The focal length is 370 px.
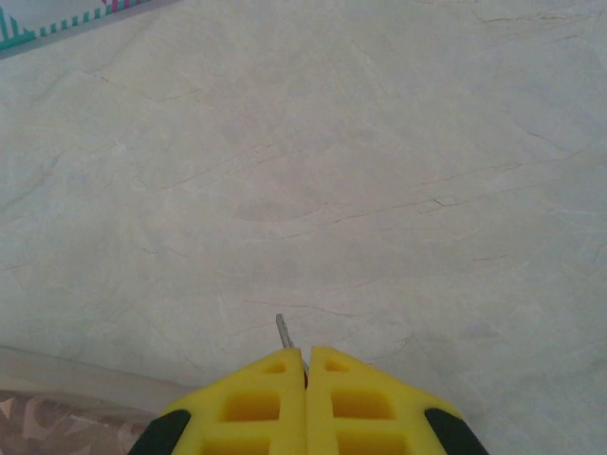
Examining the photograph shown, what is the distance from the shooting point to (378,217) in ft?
0.600

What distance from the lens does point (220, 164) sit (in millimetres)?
221

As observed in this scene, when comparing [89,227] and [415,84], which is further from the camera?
[89,227]

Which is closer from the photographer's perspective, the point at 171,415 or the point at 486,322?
the point at 171,415

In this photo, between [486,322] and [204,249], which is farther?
[204,249]

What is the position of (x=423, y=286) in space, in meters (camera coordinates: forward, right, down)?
(0.167, 0.056, 0.026)

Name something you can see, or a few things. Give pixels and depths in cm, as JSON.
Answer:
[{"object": "key", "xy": [282, 332], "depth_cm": 17.9}]

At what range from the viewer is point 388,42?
21.4cm

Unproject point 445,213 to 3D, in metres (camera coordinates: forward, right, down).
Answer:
(0.174, 0.068, -0.007)

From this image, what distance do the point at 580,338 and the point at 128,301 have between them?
21.7 centimetres

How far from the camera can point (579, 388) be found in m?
0.139

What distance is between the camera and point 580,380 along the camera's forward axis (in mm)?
140

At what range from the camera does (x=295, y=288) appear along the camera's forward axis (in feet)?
0.604

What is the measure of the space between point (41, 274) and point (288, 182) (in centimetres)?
17.1

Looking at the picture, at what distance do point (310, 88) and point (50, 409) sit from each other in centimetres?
22.8

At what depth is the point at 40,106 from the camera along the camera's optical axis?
291mm

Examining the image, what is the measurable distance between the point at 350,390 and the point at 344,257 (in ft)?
0.368

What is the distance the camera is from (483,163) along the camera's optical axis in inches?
6.95
